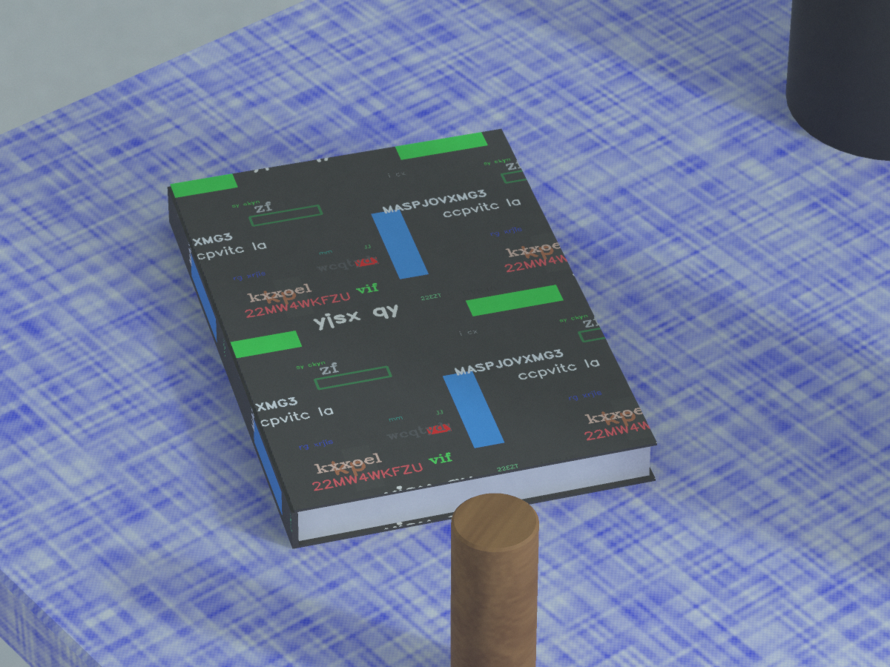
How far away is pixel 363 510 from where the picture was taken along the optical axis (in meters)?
1.250

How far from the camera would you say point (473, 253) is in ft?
4.391

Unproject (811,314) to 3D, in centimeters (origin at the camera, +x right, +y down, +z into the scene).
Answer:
(12.2, -0.6, 133.9)

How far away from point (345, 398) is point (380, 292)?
2.16 inches

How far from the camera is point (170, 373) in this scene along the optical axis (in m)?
1.315

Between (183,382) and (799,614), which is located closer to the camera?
(799,614)

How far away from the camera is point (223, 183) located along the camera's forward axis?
1.368m

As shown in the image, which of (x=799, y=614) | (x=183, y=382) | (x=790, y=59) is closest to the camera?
(x=799, y=614)

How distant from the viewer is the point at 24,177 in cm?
139.6

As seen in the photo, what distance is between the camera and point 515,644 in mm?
1172

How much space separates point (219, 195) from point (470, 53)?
13.7 centimetres

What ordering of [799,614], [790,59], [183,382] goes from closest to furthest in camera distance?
1. [799,614]
2. [183,382]
3. [790,59]

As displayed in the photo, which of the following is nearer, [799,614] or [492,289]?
[799,614]

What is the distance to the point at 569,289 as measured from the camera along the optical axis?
1323 millimetres

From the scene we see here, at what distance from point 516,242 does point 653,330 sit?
0.179ft

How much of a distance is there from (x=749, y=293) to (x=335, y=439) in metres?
0.166

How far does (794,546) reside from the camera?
1250 mm

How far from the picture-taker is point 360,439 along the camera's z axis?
4.149 ft

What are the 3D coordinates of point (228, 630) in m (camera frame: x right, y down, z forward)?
(-0.065, 0.090, 1.221)

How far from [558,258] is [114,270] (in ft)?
0.494

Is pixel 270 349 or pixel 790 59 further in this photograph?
pixel 790 59

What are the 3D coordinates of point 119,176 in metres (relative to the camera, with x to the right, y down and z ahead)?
(-0.113, -0.054, 1.397)

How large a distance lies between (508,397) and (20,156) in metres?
0.225
